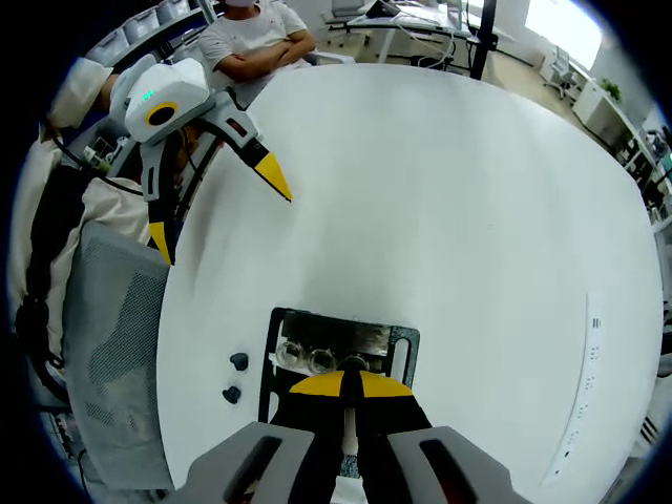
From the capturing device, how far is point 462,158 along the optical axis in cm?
23.5

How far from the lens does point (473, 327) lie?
183 mm

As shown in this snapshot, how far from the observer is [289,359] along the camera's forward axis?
147mm

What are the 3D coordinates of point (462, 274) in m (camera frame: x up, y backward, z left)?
(-0.007, -0.198, -0.112)

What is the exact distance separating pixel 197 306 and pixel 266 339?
103 mm

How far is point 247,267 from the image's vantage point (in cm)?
22.4

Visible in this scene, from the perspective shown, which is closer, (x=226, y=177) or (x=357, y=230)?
(x=357, y=230)

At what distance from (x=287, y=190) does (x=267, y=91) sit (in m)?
0.346

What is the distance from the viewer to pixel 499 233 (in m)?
0.204

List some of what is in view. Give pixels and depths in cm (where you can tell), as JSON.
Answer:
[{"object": "white paper strip", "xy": [583, 399]}, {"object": "black bench vise", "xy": [404, 344], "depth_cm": 18.5}, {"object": "person", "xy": [253, 43]}]

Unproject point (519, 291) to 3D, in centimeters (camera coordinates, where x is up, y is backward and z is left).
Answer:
(-2.6, -18.5, -18.2)

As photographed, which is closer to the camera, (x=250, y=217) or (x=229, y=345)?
(x=229, y=345)

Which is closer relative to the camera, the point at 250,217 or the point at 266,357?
the point at 266,357

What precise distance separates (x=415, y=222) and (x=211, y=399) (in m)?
0.302

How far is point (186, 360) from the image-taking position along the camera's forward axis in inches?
7.98

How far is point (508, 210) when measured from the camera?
209 mm

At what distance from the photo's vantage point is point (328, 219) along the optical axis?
0.747ft

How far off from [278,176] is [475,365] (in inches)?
9.95
